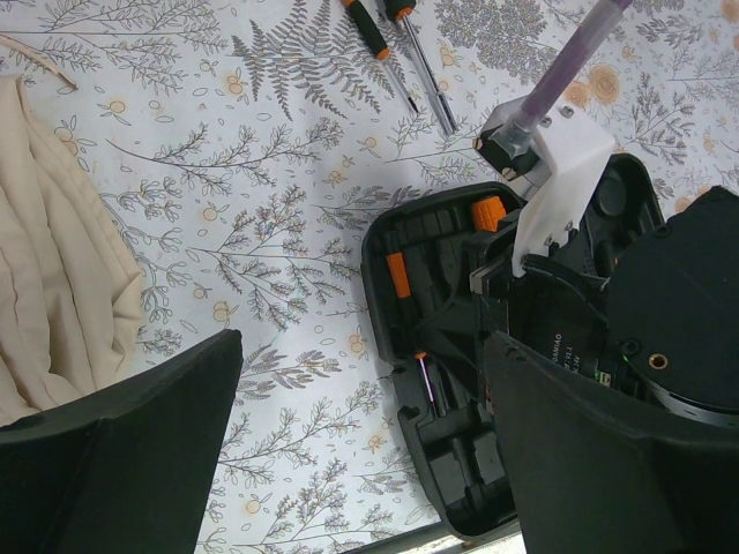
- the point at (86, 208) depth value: 0.276m
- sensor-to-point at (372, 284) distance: 0.313m
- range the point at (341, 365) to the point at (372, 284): 0.066m
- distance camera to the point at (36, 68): 0.275m
